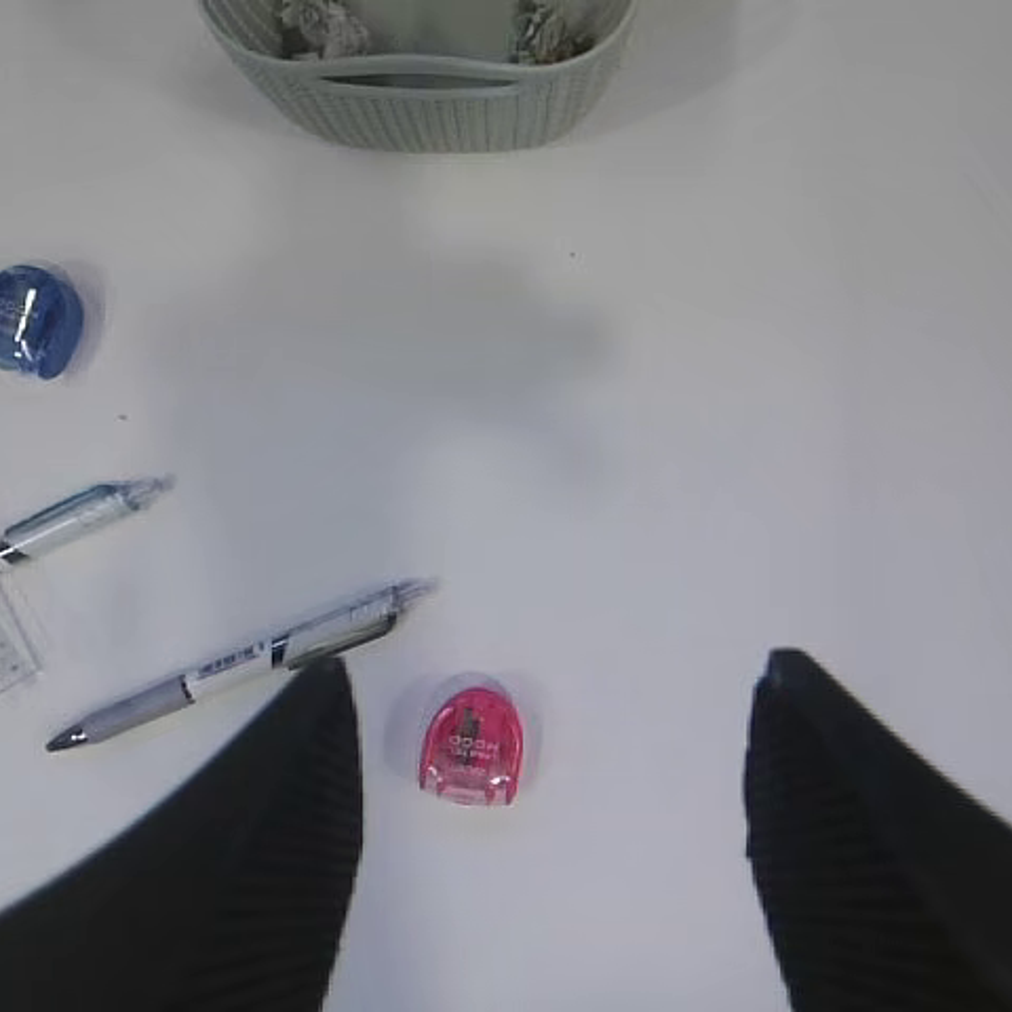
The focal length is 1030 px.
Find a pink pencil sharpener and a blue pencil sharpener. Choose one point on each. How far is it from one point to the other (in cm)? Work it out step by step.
Pink pencil sharpener: pixel (475, 736), depth ≈ 37.8 cm
Blue pencil sharpener: pixel (26, 321), depth ≈ 39.4 cm
Offset in the image plane ≈ 23.0 cm
Depth offset = 39.4 - 37.8 = 1.6 cm
Distance = √(offset in the image plane² + depth offset²) = √(23.0² + 1.6²) = 23.1 cm
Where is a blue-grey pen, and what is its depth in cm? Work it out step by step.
Pixel: (367, 620)
Edges: (46, 747), (424, 596)
Apparent span = √((424 - 46)² + (747 - 596)²) = 407 px
Real span ≈ 14.7 cm
Distance from the camera = focal length · real span / apparent span = 1030 · 14.7 / 407 = 37.2 cm
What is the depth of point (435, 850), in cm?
38.9
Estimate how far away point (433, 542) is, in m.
0.404
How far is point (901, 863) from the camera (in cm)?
7.6
